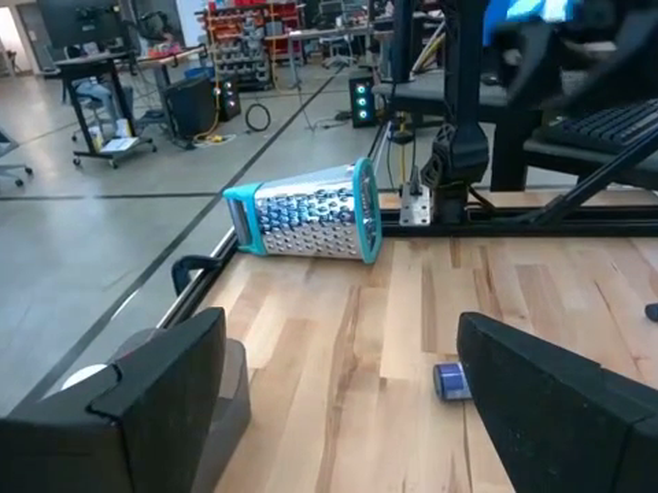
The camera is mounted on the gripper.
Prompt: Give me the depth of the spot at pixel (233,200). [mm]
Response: 712 mm

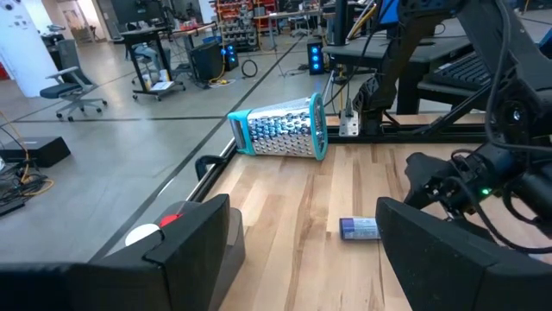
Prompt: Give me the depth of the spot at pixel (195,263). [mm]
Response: 75 mm

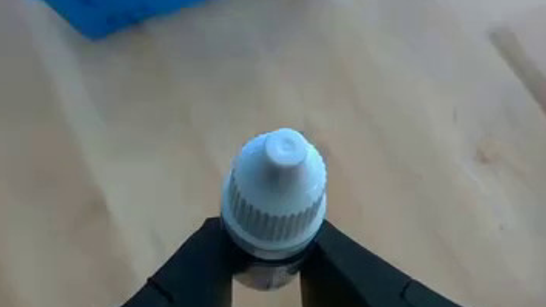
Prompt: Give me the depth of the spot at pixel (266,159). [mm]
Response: 80 mm

